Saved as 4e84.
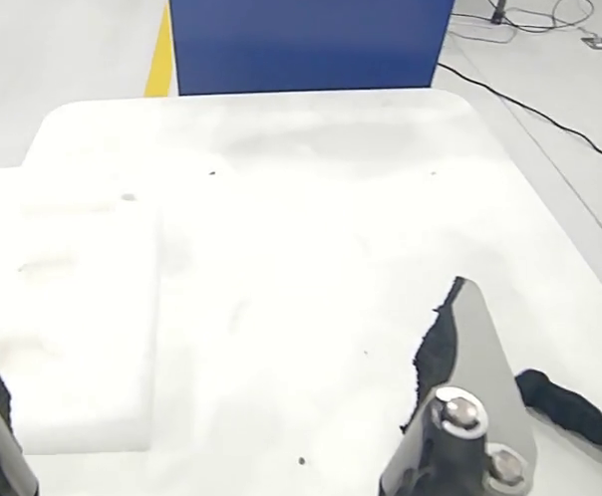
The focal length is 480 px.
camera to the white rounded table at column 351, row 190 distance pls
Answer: Estimated at 55.9 cm.
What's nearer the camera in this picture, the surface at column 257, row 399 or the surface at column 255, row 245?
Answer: The surface at column 257, row 399 sits closer.
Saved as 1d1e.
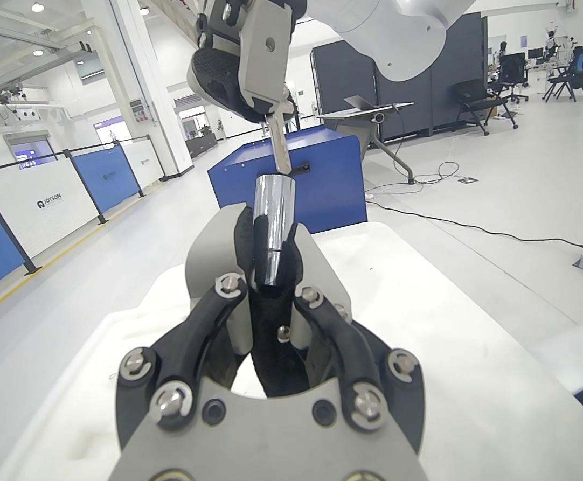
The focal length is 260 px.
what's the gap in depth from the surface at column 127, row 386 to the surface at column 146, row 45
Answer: Estimated 481.5 cm.
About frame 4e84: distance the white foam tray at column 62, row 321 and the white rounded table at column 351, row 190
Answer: Approximately 34.2 cm.
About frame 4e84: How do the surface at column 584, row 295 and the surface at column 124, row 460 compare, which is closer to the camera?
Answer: The nearer one is the surface at column 124, row 460.
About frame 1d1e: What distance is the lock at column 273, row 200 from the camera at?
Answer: The lock at column 273, row 200 sits about 12.5 cm away.
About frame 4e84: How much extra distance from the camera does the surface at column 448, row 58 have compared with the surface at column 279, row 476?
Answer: That's about 192.1 cm.
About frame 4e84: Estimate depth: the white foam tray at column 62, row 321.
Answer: The camera is 35.3 cm from the white foam tray at column 62, row 321.
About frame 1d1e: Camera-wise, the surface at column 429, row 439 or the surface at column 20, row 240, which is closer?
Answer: That's the surface at column 429, row 439.
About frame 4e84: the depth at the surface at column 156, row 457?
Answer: Approximately 31.9 cm.
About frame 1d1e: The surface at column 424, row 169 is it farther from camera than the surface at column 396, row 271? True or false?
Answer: true
